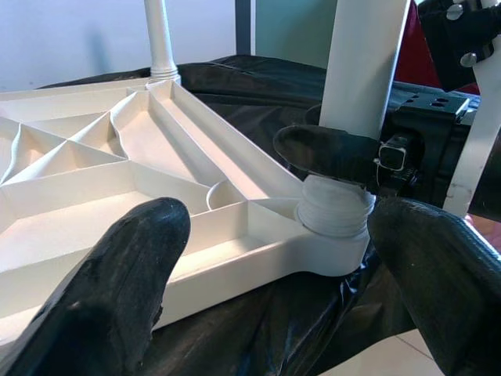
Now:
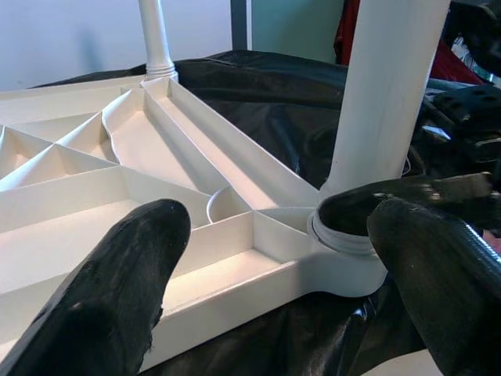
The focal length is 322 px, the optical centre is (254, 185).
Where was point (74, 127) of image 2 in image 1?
[85, 125]
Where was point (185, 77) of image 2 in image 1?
[188, 80]
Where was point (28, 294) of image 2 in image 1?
[51, 264]
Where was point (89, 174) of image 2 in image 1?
[100, 167]
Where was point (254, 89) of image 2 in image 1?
[253, 92]
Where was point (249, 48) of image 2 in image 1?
[252, 53]
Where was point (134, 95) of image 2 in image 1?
[139, 97]
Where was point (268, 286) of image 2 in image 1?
[258, 264]
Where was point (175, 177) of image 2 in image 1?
[178, 171]
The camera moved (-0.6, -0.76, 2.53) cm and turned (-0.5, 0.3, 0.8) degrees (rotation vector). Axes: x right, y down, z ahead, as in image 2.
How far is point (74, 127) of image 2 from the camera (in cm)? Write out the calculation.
Match in image 1: (85, 125)
Lens distortion: small
Corrected for the turn = (85, 125) rotated by (0.5, -0.3, -0.8) degrees = (82, 124)
Shift in x = 82 - 74 = 8 px, too small to triangulate
Estimated depth ≈ 33.9 cm
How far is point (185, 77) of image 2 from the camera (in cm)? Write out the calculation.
Match in image 1: (188, 80)
Lens distortion: small
Corrected for the turn = (188, 80) rotated by (0.5, -0.3, -0.8) degrees = (185, 78)
Shift in y = 78 - 77 = 1 px, too small to triangulate
Estimated depth ≈ 57.3 cm
